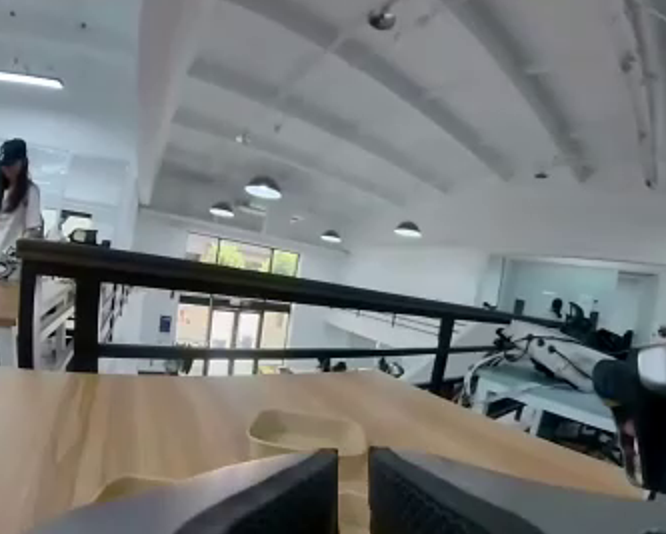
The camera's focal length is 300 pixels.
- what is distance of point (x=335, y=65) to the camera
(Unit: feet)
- Approximately 12 feet.
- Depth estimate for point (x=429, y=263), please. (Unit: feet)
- Close to 22 feet.
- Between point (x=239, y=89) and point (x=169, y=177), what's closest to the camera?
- Looks like point (x=239, y=89).
